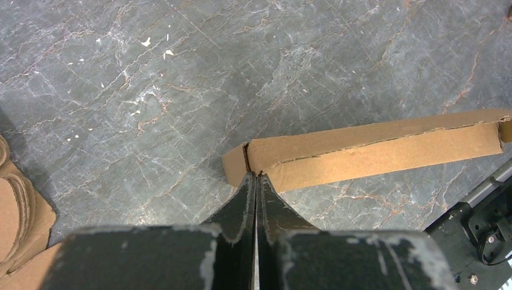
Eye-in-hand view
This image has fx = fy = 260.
the brown corrugated-cardboard box at [322, 157] fingertip range: 0.042 metres.
